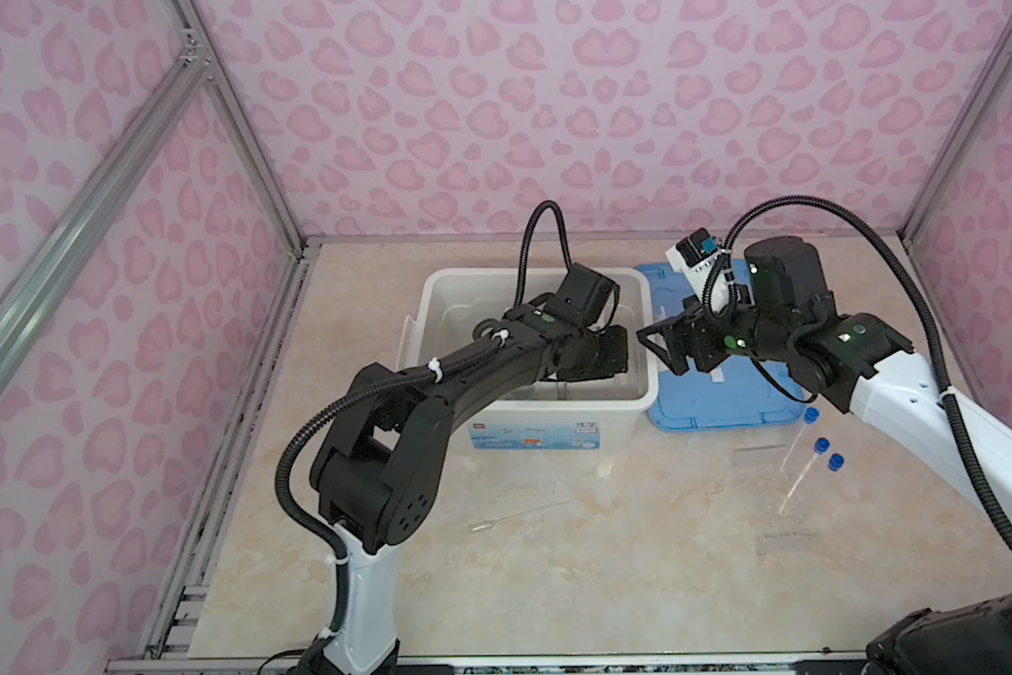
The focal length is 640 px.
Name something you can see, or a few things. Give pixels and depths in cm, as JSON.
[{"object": "clear plastic pipette", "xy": [480, 526], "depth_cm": 88.0}, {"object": "clear plastic bag", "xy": [774, 535], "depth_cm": 84.3}]
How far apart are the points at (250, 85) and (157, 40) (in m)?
0.147
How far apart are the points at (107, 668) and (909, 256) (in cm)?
140.3
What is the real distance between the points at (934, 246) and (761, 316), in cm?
74.5
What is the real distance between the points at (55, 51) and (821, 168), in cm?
111.3
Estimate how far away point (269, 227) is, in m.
1.185
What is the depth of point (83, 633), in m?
0.740
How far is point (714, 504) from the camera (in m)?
0.903
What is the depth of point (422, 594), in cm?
83.4
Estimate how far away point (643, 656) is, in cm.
77.5
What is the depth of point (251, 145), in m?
1.073
